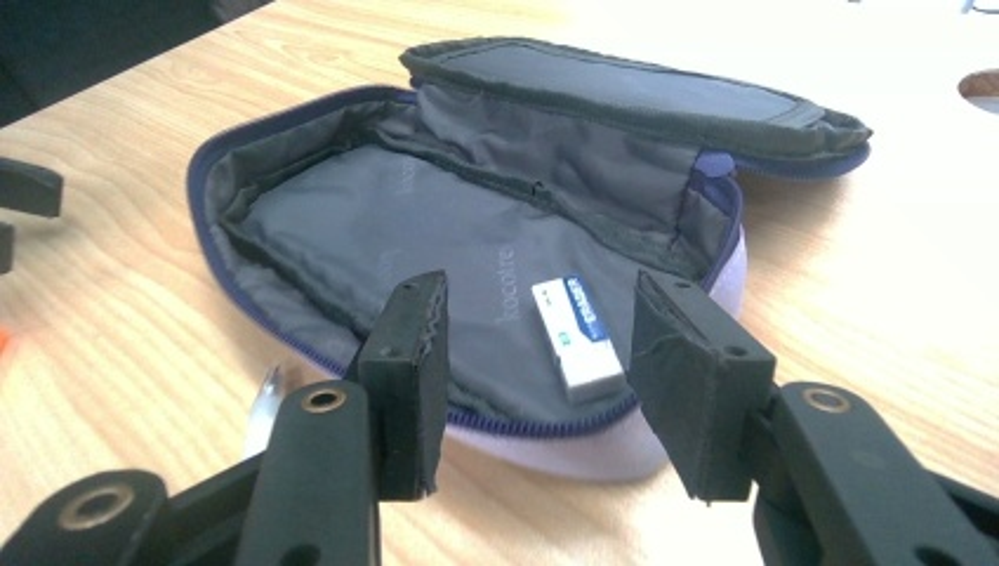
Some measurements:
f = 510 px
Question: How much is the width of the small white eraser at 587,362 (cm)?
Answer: Around 1.7 centimeters across.

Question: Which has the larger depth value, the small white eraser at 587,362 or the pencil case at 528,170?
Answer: That would be the pencil case.

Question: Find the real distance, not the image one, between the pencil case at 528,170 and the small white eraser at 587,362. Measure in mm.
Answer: Approximately 109 millimeters.

